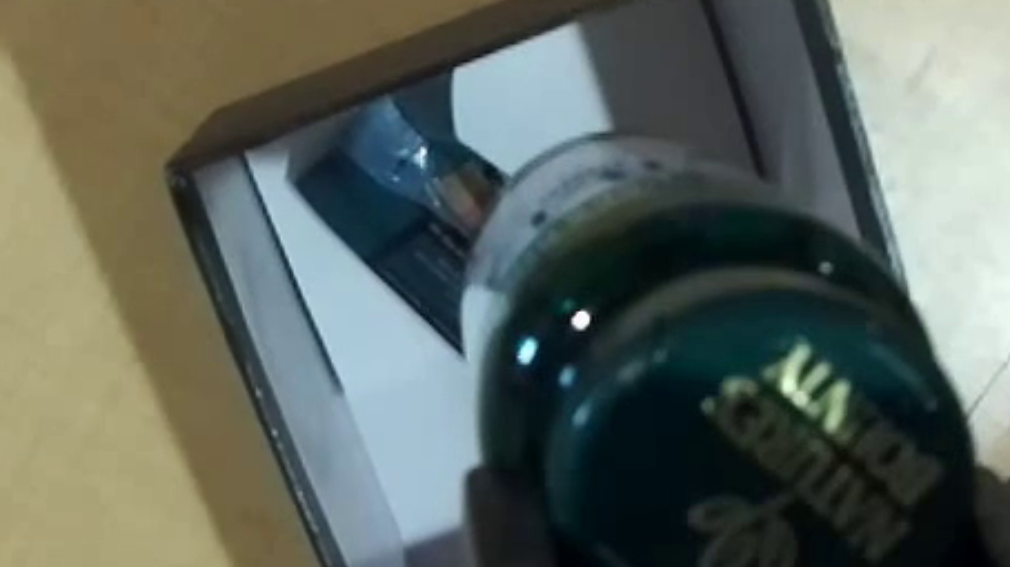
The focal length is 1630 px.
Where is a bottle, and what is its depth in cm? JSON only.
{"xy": [719, 412], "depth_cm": 15.2}
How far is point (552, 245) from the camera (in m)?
0.178
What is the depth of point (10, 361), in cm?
40.6
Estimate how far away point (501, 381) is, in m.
0.172
